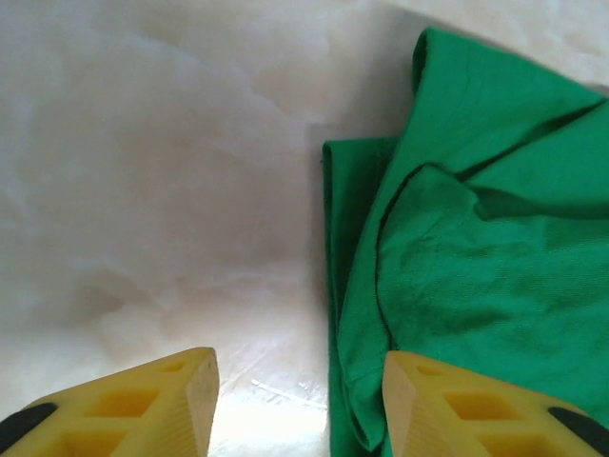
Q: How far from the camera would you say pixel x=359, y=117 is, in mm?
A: 127 millimeters
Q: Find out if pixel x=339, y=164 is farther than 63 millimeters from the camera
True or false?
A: true
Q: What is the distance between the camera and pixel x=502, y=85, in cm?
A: 12.6 centimeters
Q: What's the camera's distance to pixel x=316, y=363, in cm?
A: 13.0 centimeters
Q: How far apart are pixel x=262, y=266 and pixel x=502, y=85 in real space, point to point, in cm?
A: 10.2 centimeters
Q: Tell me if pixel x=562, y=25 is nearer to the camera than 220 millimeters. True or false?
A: true
